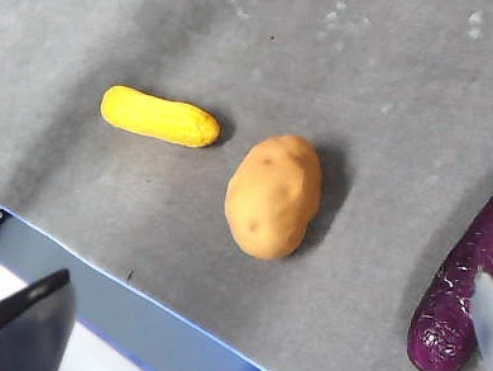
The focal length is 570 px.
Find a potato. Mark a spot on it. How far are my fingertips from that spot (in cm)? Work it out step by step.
Where the fingertips would meet: pixel (275, 284), depth ≈ 13.4 cm
Potato: pixel (272, 196), depth ≈ 38.5 cm
Forward = object depth - fingertip depth = 38.5 - 13.4 = 25.1 cm
Right of the fingertips ≈ -0.2 cm
Down from the fingertips ≈ -1.0 cm
Total distance = sqrt(forward^2 + right^2 + down^2) = sqrt(25.1^2 + (-0.2)^2 + (-1.0)^2) = 25.1 cm
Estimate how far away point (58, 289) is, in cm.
11.8
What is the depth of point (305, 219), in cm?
40.2
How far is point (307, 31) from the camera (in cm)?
51.0
